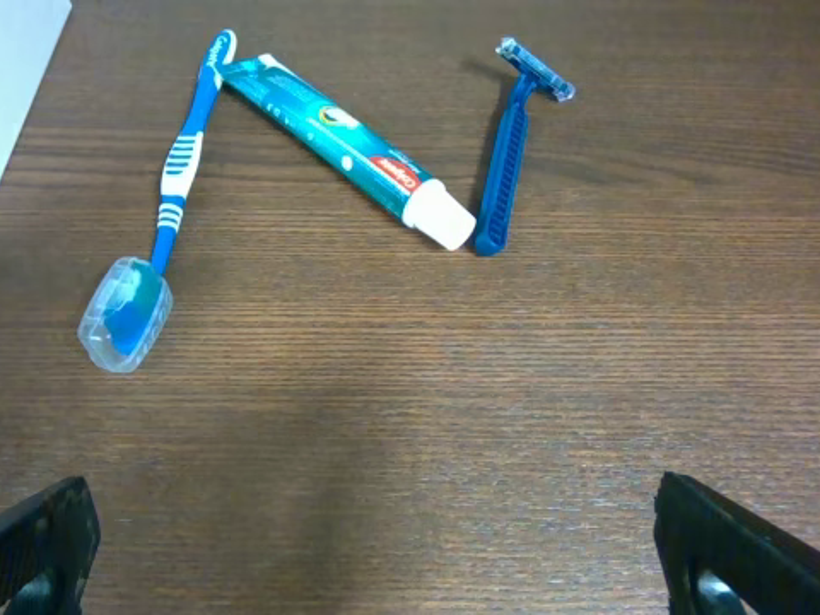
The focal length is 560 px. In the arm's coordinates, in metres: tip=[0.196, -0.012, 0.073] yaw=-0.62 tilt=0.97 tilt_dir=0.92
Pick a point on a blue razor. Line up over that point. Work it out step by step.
Blue razor: at (540, 77)
Going straight down, the gripper lands at: (351, 564)
Error right in the picture ~ 0.087 m
Error up in the picture ~ 0.213 m
Picture right, in the arm's axes = (cos(yaw), sin(yaw)) = (cos(-0.62), sin(-0.62)) = (0.814, -0.581)
Picture up, in the arm's axes = (-sin(yaw), cos(yaw)) = (0.581, 0.814)
Move = error right * picture right + error up * picture up = 0.087 * (0.814, -0.581) + 0.213 * (0.581, 0.814) = (0.195, 0.123) m
New position = tip + move = (0.196, -0.012) + (0.195, 0.123) = (0.391, 0.111) m
Length of the move = sqrt(0.195**2 + 0.123**2) = 0.231 m
Lined up before the move (within 0.02 m)? 0.231 >= 0.02, so no
